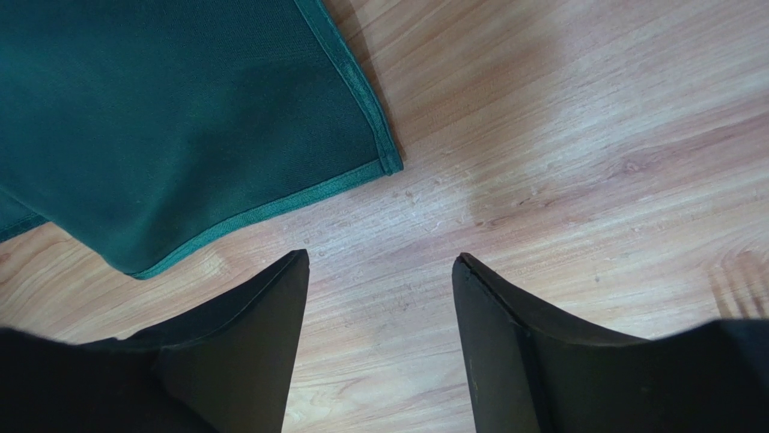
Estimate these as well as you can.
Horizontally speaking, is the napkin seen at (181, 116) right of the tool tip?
no
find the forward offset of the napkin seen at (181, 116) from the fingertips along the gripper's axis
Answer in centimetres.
I'd say 6.3 cm.
